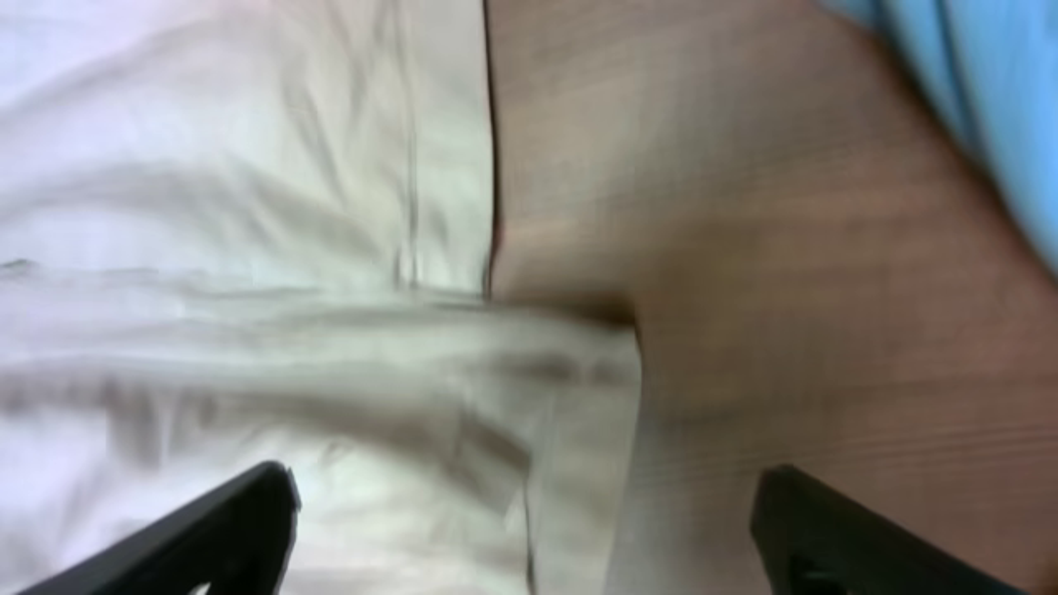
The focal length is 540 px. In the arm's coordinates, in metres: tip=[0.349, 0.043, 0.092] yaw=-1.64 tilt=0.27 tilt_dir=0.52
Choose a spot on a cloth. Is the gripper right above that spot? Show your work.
Cloth: at (976, 47)
Where the gripper would land: (569, 336)
Error right in the image: about 0.103 m
Error up in the image: about 0.087 m
Image right, in the arm's axes = (cos(yaw), sin(yaw)) = (cos(-1.64), sin(-1.64)) = (-0.069, -0.998)
Image up, in the arm's axes = (-sin(yaw), cos(yaw)) = (0.998, -0.069)
Move = error right * image right + error up * image up = 0.103 * (-0.069, -0.998) + 0.087 * (0.998, -0.069) = (0.080, -0.109) m
New position = tip + move = (0.349, 0.043) + (0.080, -0.109) = (0.429, -0.066) m
Length of the move = sqrt(0.080^2 + (-0.109)^2) = 0.135 m
Lined up (within 0.02 m)? 0.135 >= 0.02, so no
